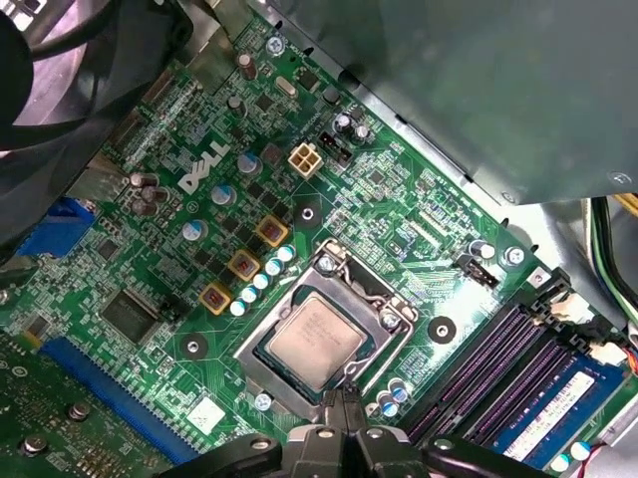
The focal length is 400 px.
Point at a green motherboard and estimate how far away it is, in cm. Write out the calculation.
Pixel: (375, 198)
Edge pixels: (149, 410), (392, 131)
Size in pixels = sqrt((392 - 149)^2 + (410 - 131)^2) = 370 px
Actual size ≈ 15.9 cm
Distance from the camera = focal length * actual size / size in pixels = 400 * 15.9 / 370 = 17.2 cm
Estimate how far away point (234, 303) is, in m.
0.161
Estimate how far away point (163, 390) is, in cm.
17.0
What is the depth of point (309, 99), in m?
0.165
